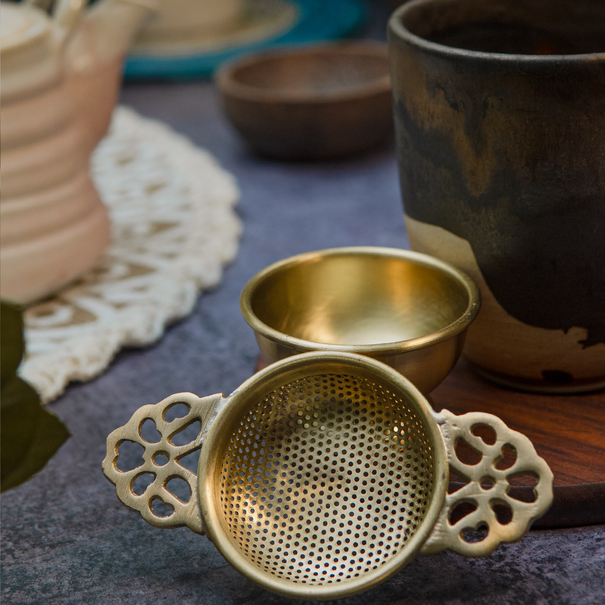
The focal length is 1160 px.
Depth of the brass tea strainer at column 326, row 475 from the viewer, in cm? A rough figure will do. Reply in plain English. Along the camera's viewing axis, the brass tea strainer at column 326, row 475 is 30 cm out.
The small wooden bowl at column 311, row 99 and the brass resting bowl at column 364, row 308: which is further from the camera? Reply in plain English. Measured from the camera, the farther of the small wooden bowl at column 311, row 99 and the brass resting bowl at column 364, row 308 is the small wooden bowl.
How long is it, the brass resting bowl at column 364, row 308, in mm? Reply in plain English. The real-world length of the brass resting bowl at column 364, row 308 comes to approximately 73 mm.
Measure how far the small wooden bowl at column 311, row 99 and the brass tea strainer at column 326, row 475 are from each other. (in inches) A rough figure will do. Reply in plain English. From the small wooden bowl at column 311, row 99 to the brass tea strainer at column 326, row 475 it is 11 in.
